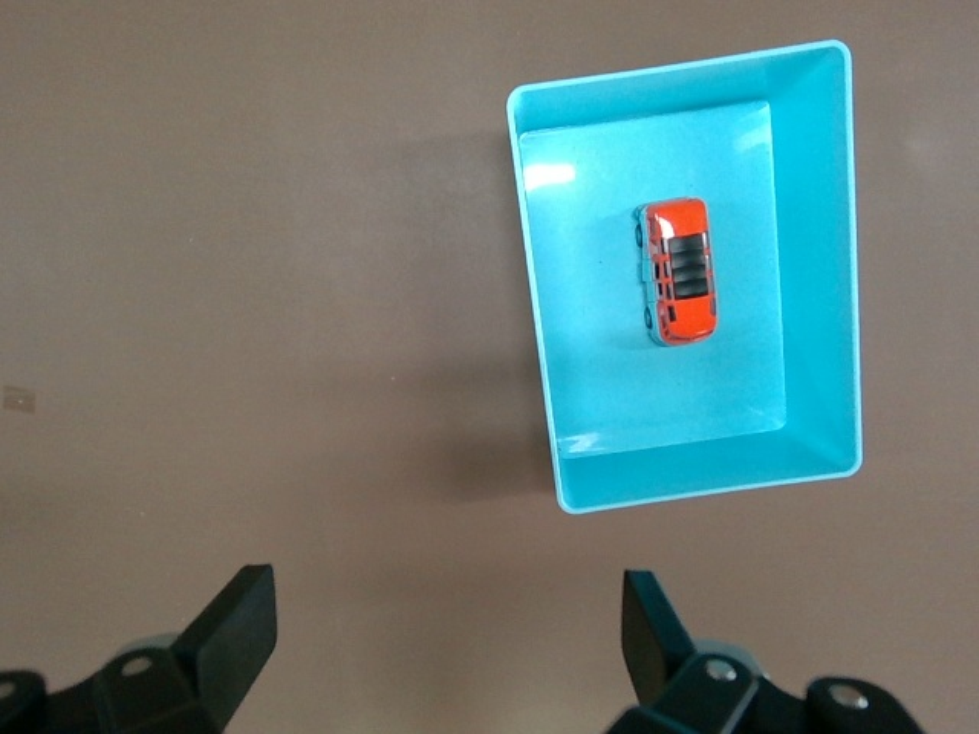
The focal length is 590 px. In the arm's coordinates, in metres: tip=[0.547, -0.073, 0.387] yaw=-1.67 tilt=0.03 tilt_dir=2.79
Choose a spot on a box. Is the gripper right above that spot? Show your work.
Box: pixel (689, 473)
Spot straight below the gripper: (481, 371)
Gap right in the image ~ 0.178 m
Gap up in the image ~ -0.081 m
Image right, in the arm's axes = (cos(yaw), sin(yaw)) = (cos(-1.67), sin(-1.67)) = (-0.099, -0.995)
Image up, in the arm's axes = (-sin(yaw), cos(yaw)) = (0.995, -0.099)
Move = gap right * image right + gap up * image up = 0.178 * (-0.099, -0.995) + (-0.081) * (0.995, -0.099) = (-0.098, -0.169) m
Goal = tip + move = (0.547, -0.073) + (-0.098, -0.169) = (0.449, -0.242) m
Length of the move = sqrt((-0.098)**2 + (-0.169)**2) = 0.195 m
Lined up (within 0.02 m)? 0.195 >= 0.02, so no
